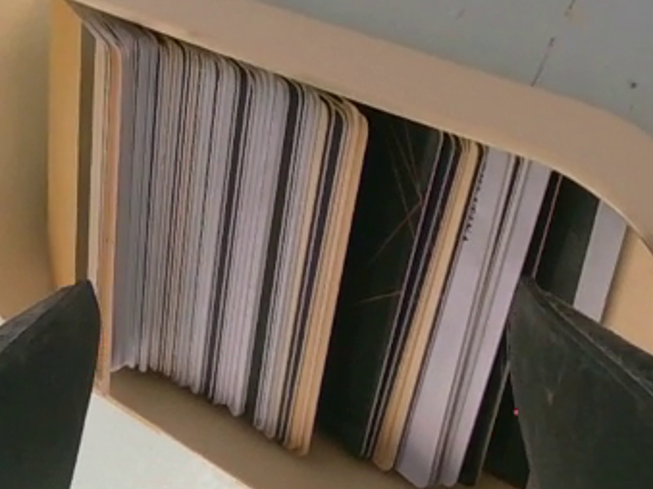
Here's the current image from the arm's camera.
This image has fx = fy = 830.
Input: what's the real distance pixel 201,482 to pixel 210,357
(in cm) Reply in plain English.
Output: About 9.2 cm.
Input: How far is pixel 210,357 from me, looking through this camera? (in cm) Reply in plain English.
Output: Close to 19.7 cm.
Input: As seen in the photo, which lies farther from the camera: pixel 201,482 or pixel 164,0? Reply in plain English.
Output: The more distant is pixel 201,482.
Input: Need depth of pixel 299,339 from the camera. (in cm) Reply in plain English.
Output: Approximately 18.1 cm.
